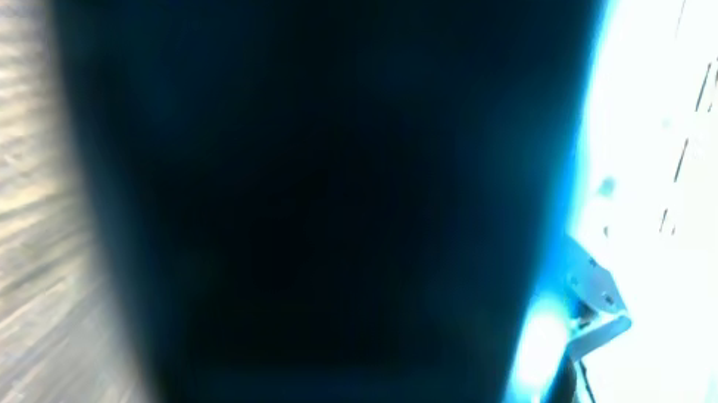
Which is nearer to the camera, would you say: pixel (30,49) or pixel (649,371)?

Pixel (30,49)

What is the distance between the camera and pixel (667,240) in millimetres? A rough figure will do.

1082 millimeters

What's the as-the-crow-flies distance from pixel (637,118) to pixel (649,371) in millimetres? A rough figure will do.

615 millimeters

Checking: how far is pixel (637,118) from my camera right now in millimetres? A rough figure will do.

1000 millimeters

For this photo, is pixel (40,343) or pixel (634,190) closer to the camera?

Pixel (40,343)

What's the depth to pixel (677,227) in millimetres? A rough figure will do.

1072 millimeters

